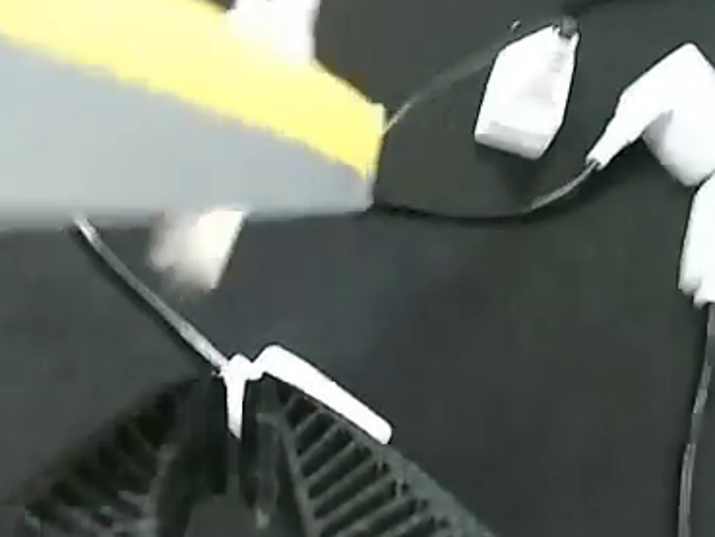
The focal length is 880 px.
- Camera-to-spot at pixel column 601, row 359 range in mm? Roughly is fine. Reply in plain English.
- Somewhere near 323 mm.
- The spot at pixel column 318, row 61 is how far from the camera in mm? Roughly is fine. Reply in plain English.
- About 347 mm.
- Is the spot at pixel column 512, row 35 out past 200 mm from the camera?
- yes
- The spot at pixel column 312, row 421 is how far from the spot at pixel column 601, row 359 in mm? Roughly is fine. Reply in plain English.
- Straight line: 227 mm.
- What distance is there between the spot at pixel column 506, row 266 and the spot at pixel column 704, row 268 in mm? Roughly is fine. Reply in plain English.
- It's about 76 mm.
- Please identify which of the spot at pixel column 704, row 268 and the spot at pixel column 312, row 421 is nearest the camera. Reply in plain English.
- The spot at pixel column 312, row 421 is in front.
